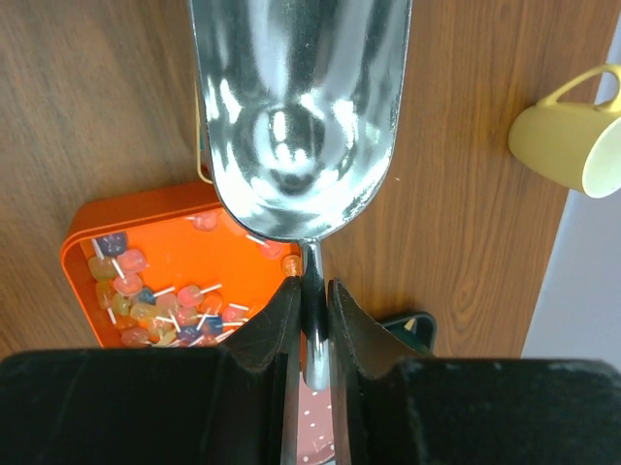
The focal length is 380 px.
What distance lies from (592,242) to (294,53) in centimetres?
54.9

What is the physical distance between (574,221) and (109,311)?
1.877 feet

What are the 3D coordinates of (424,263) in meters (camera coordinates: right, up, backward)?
(0.130, -0.030, -0.466)

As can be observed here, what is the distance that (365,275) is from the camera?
0.439 metres

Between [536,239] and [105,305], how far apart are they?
1.732 feet

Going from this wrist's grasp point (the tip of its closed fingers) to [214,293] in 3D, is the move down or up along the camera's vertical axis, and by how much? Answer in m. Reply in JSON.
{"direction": "down", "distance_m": 0.035}

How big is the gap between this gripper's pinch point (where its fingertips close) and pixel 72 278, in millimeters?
205

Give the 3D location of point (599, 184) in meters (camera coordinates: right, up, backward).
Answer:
(0.264, 0.051, -0.355)

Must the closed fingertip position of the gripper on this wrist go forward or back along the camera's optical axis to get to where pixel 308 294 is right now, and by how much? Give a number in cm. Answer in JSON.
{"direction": "back", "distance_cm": 2.0}

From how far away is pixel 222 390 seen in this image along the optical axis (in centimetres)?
4.0

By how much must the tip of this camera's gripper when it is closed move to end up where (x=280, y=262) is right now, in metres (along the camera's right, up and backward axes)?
(-0.036, -0.005, -0.233)

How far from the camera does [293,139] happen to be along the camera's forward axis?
108 millimetres

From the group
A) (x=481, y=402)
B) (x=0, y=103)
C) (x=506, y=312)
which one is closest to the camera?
(x=481, y=402)

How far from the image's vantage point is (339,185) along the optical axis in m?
0.117

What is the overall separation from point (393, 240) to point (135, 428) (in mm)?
412

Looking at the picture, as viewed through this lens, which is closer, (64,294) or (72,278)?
(72,278)

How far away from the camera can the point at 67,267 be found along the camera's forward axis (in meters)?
0.260

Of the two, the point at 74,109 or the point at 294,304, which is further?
the point at 74,109

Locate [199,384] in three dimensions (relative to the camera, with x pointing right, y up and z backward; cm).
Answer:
(-1.1, -1.3, -3.5)

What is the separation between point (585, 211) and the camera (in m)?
0.499

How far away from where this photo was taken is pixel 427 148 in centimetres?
39.1

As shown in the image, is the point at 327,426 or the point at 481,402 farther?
the point at 327,426

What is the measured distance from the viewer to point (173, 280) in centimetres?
34.8

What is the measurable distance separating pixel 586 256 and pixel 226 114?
56.7 cm

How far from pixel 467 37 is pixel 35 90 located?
0.352m

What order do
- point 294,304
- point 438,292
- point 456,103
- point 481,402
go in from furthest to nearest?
point 438,292, point 456,103, point 294,304, point 481,402

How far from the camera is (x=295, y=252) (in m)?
0.381
